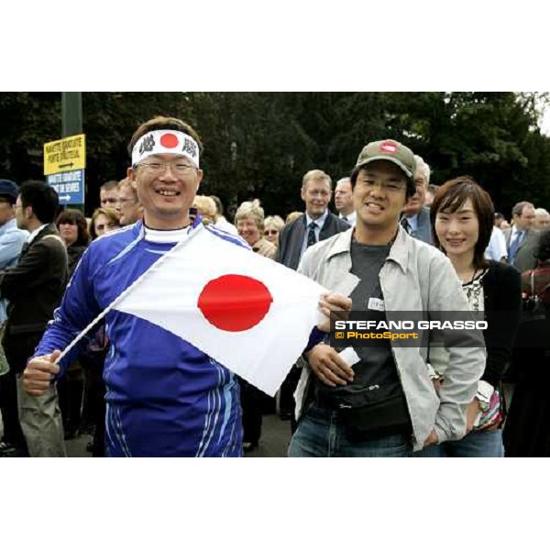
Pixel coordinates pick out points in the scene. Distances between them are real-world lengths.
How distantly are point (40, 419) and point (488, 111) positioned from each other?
3.96 m

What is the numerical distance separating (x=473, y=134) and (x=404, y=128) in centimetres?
171

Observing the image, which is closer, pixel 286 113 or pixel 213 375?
pixel 213 375

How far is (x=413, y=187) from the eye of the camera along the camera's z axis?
93.1 inches

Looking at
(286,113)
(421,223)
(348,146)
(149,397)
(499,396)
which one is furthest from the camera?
(348,146)

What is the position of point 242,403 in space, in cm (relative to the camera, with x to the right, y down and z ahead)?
(-22, 88, 496)

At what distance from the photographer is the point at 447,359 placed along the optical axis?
2434 millimetres

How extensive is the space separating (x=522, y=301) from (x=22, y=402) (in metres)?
2.96

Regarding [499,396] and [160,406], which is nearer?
[160,406]

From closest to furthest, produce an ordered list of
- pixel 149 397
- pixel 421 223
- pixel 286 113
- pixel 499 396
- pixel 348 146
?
1. pixel 149 397
2. pixel 499 396
3. pixel 421 223
4. pixel 286 113
5. pixel 348 146

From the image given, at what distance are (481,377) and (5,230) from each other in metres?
3.21

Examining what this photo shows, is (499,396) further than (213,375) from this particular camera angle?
Yes

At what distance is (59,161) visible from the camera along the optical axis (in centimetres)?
586

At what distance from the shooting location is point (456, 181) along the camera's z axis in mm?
2723

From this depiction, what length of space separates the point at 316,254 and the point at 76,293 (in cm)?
81

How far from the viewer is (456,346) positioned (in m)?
2.41

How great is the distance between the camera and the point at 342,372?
2.29 meters

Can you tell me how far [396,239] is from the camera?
7.61 ft

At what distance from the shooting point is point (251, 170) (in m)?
5.05

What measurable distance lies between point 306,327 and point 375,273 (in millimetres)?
291

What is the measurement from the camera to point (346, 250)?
2357mm

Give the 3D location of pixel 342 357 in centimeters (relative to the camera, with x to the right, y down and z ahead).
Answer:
(21, 26, 230)

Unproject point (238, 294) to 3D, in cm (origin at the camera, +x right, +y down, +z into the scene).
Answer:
(-12, 7, 245)
